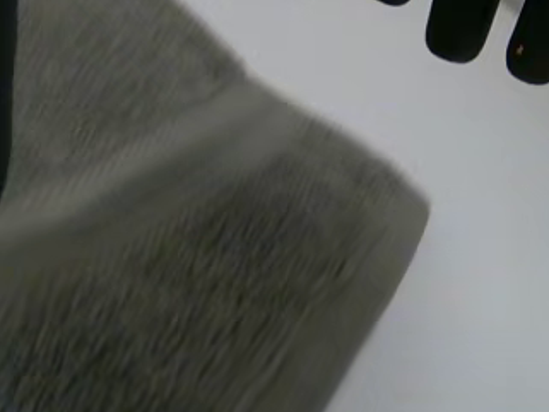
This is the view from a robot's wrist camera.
[request] whether pixel (x=382, y=385) is farther from the viewer than pixel (x=534, y=158)
[reply] No
[request] whether pixel (x=149, y=373) is farther from the viewer than pixel (x=544, y=154)
[reply] No
[request] whether pixel (x=55, y=12) is farther from the viewer than pixel (x=493, y=134)
[reply] No
[request] Work out how far pixel (x=512, y=342) is from the camera's viewpoint. Measure in mm.
[reply] Approx. 292 mm
[request] Distance of pixel (x=55, y=12) relative to pixel (x=493, y=134)? Measure in mm.
[reply] Approx. 265 mm
[request] what is distance between pixel (x=534, y=158) and pixel (x=512, y=342)
Measure in mm.
[reply] Approx. 166 mm
